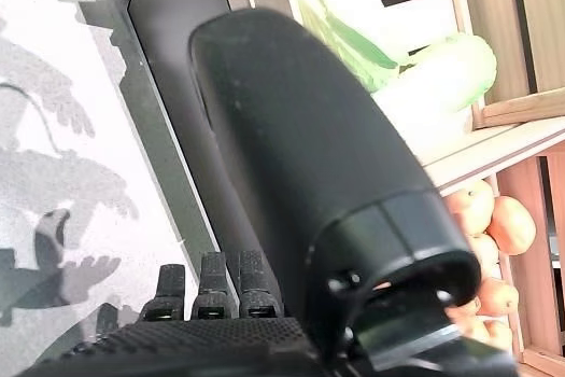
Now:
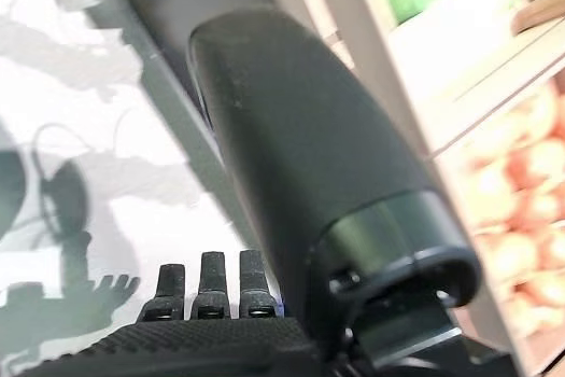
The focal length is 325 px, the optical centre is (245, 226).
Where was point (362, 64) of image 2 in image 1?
hidden
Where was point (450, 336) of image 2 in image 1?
on the gripper
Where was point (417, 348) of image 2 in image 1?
on the gripper
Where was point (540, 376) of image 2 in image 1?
out of view
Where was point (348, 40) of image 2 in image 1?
hidden
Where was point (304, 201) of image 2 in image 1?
on the gripper
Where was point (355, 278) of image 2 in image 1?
on the gripper
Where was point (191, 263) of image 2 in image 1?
[125, 273]
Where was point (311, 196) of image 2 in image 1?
on the gripper
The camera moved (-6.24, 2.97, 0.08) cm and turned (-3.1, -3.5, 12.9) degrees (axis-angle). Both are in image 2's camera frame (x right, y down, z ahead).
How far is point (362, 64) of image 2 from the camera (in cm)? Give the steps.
Match in image 1: hidden, so can't triangulate
Estimated depth ≈ 32.5 cm
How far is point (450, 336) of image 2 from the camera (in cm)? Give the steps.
Match in image 1: it moves with the camera, so can't triangulate
Estimated depth ≈ 5.3 cm
